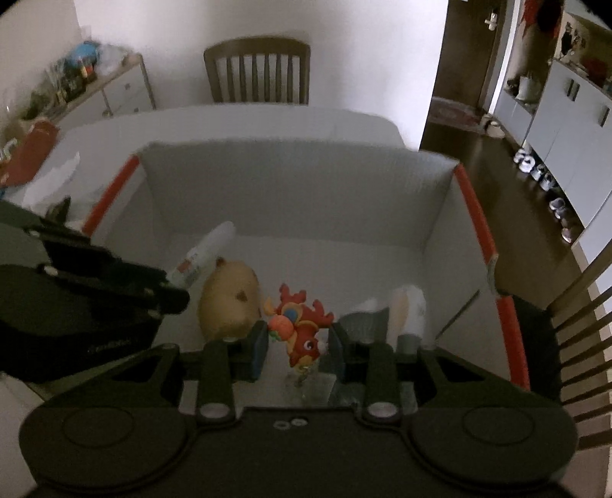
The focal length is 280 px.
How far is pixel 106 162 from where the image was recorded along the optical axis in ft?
1.32

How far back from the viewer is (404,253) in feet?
0.88

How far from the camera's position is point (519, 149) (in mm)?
1700

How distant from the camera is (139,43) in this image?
2.776 feet

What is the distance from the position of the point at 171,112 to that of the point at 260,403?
0.57m

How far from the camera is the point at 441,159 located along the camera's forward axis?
19.1cm

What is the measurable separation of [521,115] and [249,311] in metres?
2.69

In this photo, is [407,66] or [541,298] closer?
[407,66]

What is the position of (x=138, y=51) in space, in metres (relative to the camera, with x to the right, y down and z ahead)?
(-0.754, -0.972, 0.882)

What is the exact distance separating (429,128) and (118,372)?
242.3cm

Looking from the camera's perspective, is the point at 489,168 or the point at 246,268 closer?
the point at 246,268

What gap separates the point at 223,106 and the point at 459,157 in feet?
6.02

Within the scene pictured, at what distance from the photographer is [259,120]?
441 mm

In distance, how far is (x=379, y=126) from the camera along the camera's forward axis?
426 mm

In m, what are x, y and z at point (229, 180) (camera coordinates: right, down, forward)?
(-0.061, -0.069, 0.232)

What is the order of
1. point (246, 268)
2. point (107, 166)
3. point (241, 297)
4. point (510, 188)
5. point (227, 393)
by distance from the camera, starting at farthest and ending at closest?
point (510, 188) > point (107, 166) > point (246, 268) > point (241, 297) > point (227, 393)

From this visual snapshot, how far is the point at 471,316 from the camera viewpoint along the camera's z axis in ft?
0.52

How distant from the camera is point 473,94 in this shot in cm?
210.6

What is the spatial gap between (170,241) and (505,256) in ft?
5.02

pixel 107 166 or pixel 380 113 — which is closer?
pixel 107 166

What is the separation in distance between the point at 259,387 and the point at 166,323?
0.334ft

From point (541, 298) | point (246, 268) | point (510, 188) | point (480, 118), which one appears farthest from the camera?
point (480, 118)

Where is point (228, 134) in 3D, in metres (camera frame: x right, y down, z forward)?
(-0.116, -0.205, 0.417)
